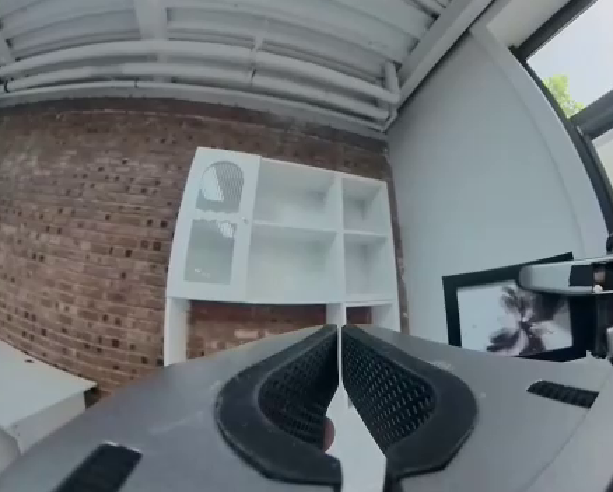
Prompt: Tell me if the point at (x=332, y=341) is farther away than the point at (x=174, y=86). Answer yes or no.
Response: No

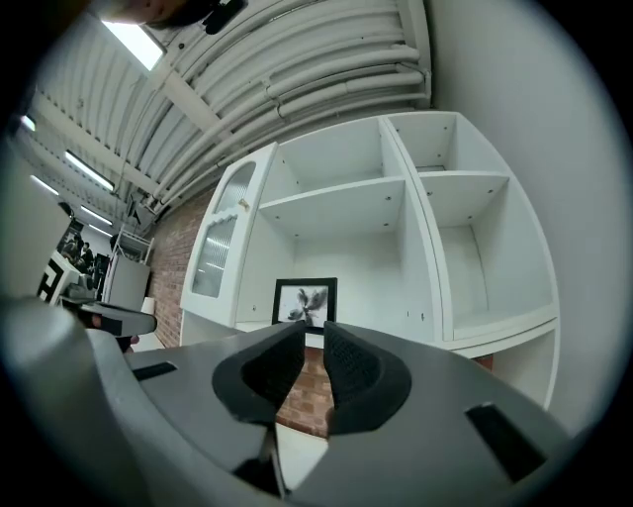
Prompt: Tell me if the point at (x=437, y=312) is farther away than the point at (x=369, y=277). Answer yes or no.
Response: No

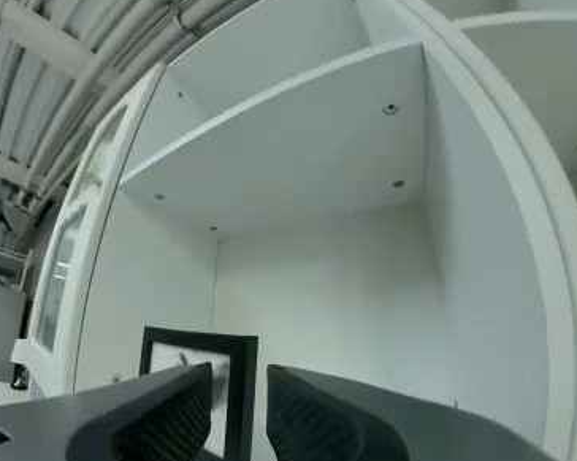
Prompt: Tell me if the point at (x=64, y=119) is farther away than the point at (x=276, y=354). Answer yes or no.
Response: Yes

